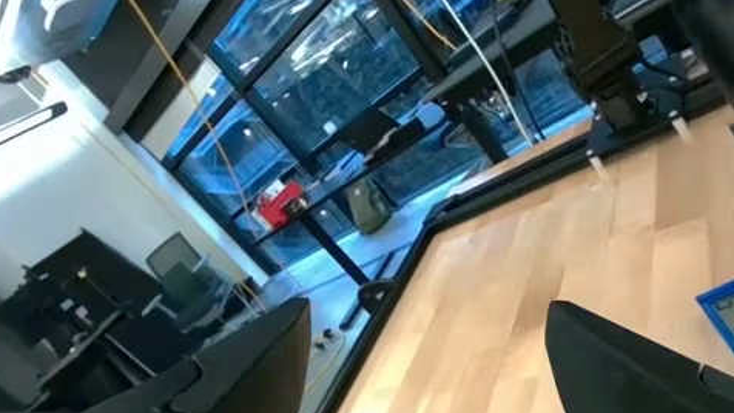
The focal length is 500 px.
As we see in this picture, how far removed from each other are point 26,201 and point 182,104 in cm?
151.2

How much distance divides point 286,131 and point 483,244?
378.0 cm

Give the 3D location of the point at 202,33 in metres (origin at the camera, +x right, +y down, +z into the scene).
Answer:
(-1.315, -1.386, 4.108)

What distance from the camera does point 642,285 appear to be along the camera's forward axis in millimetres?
436

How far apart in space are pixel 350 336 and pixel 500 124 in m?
1.524

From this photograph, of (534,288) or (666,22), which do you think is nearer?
(534,288)

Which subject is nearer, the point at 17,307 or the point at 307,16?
the point at 17,307

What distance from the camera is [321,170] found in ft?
14.446

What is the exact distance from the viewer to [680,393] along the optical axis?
2.48 inches

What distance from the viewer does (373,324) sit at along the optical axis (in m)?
0.730

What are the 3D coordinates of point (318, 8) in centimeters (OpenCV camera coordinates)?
(-34.3, -140.9, 364.5)

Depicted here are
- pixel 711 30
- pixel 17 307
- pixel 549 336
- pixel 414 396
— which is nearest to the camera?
pixel 549 336

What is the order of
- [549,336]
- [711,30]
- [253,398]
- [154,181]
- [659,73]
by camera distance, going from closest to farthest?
1. [253,398]
2. [549,336]
3. [711,30]
4. [659,73]
5. [154,181]

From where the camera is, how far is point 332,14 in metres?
3.636

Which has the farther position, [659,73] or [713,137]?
[659,73]

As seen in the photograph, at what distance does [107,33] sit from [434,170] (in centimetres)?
291.6

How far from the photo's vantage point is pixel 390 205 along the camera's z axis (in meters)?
4.335

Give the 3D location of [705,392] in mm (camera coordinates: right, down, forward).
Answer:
(45, 25, 63)

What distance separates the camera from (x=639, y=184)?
1.880 feet

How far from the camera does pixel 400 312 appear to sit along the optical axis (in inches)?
28.93

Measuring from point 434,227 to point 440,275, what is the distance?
0.526ft

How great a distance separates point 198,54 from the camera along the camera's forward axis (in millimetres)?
4217

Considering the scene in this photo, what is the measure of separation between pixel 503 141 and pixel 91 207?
3.644 meters
